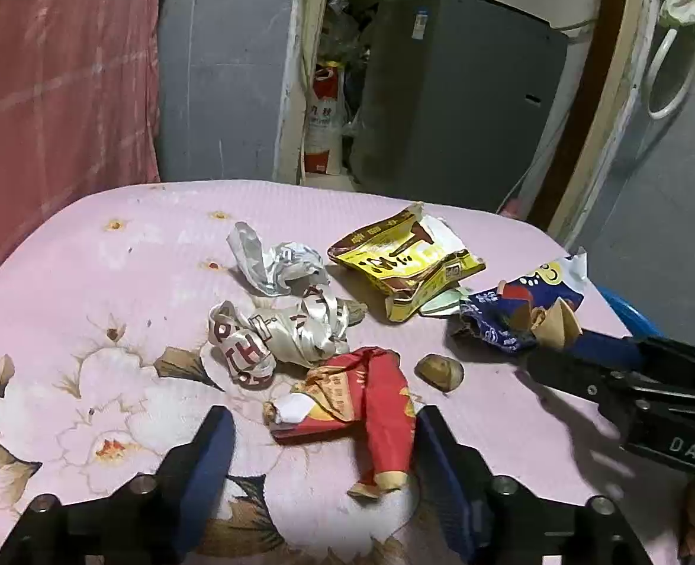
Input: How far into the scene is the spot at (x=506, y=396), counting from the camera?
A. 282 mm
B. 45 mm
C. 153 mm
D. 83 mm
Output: C.
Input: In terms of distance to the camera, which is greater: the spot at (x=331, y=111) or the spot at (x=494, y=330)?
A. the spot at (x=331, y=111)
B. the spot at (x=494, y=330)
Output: A.
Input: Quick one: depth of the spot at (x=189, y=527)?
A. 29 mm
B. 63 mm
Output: B.
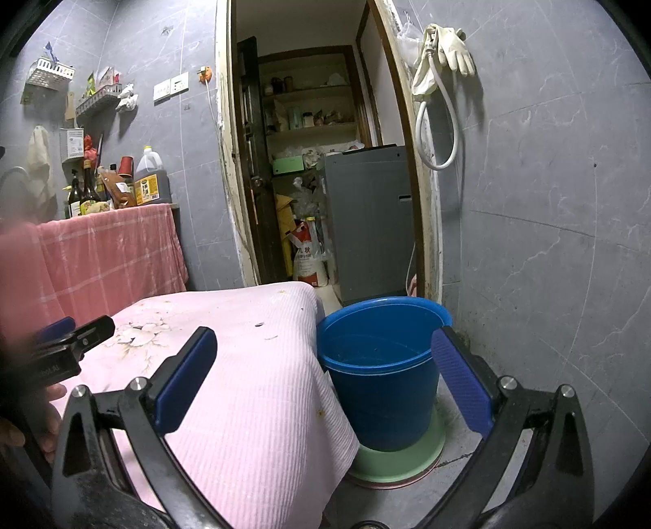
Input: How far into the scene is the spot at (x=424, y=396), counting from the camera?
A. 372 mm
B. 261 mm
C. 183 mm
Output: A.
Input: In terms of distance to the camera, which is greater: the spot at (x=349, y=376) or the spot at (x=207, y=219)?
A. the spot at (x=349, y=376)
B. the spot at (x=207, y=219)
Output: B.
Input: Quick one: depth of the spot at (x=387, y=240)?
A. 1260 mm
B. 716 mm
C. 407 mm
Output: A.
